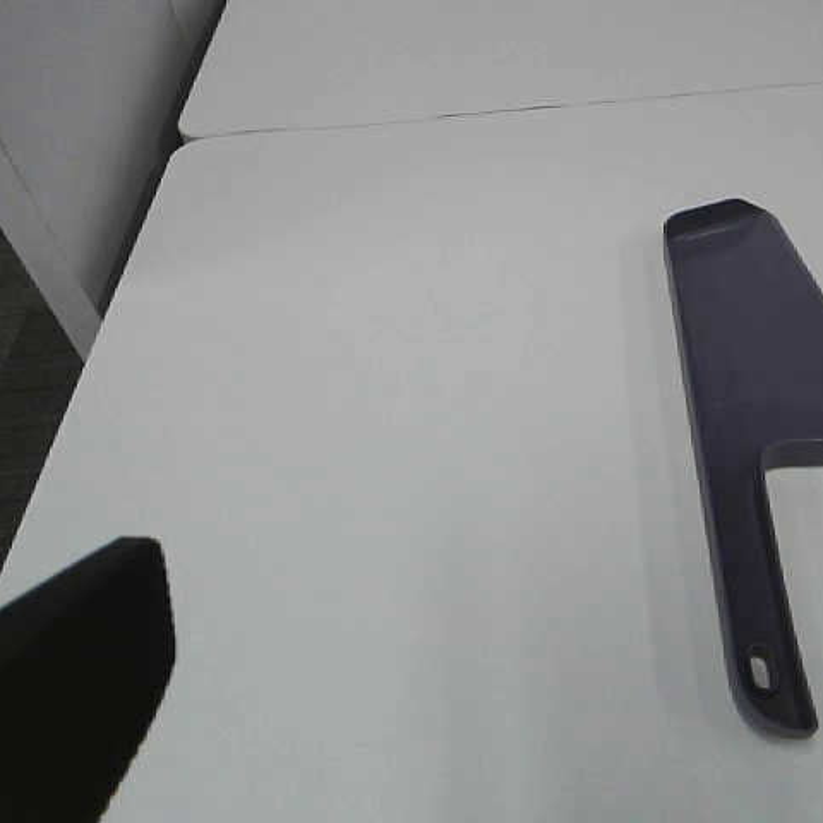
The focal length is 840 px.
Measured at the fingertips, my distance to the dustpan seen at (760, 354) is 40.9 centimeters.
